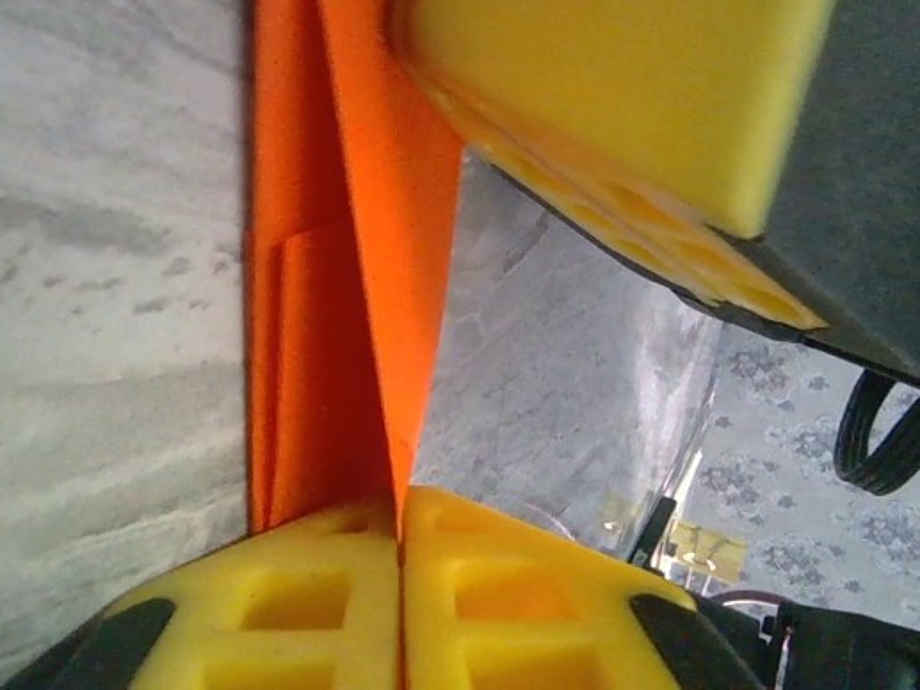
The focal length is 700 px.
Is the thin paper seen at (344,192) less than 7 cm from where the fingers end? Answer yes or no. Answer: yes
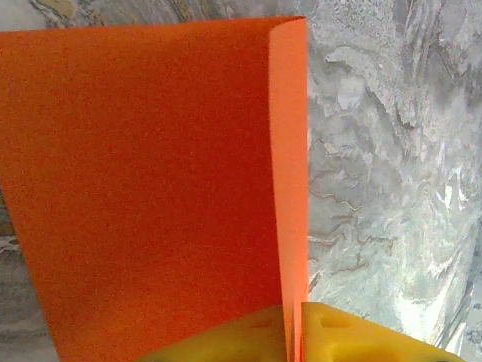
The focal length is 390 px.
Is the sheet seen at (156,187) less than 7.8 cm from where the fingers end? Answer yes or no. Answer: yes
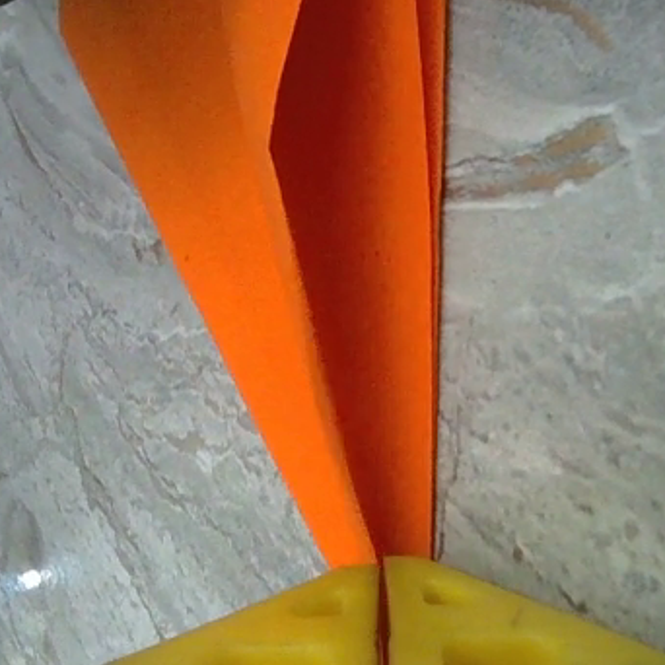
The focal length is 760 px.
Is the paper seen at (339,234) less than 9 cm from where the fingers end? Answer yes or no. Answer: yes
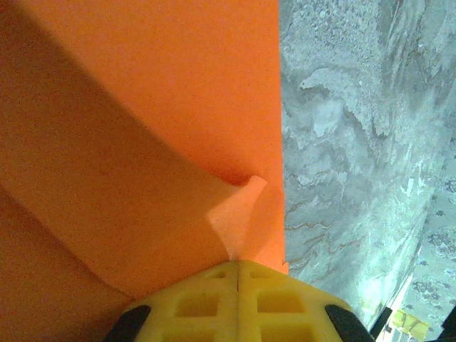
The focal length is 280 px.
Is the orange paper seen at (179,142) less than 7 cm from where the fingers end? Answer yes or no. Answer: yes
